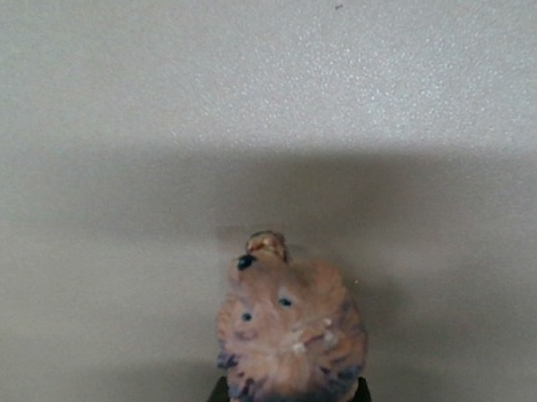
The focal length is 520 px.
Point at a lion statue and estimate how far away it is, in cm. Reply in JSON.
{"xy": [289, 355], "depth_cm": 10.2}
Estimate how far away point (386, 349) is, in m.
0.17
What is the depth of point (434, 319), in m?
0.17
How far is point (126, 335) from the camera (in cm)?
17.7
